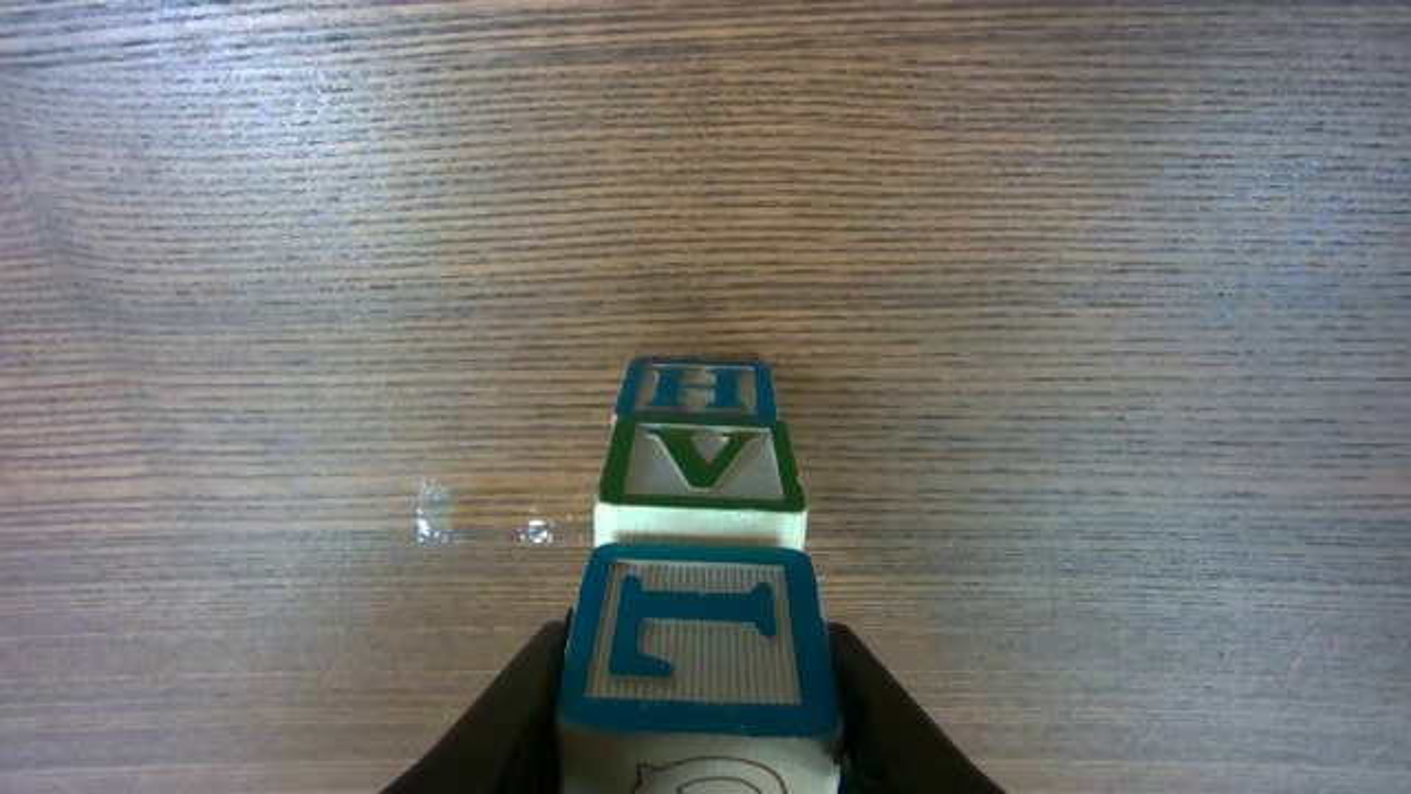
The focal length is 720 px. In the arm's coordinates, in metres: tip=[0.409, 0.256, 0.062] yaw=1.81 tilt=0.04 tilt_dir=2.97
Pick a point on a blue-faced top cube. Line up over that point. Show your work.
Blue-faced top cube: pixel (673, 387)
Going straight down, the gripper lands at: (695, 429)
Gap right in the image: about -0.005 m
Gap up in the image: about 0.018 m
Image right, in the arm's axes = (cos(yaw), sin(yaw)) = (cos(1.81), sin(1.81)) = (-0.237, 0.972)
Image up, in the arm's axes = (-sin(yaw), cos(yaw)) = (-0.972, -0.237)
Move = gap right * image right + gap up * image up = -0.005 * (-0.237, 0.972) + 0.018 * (-0.972, -0.237) = (-0.016, -0.009) m
Target = tip + move = (0.409, 0.256) + (-0.016, -0.009) = (0.393, 0.247) m
Distance to move = sqrt((-0.016)^2 + (-0.009)^2) = 0.018 m
Lined up before the move (within 0.02 m)? 0.018 < 0.02, so yes
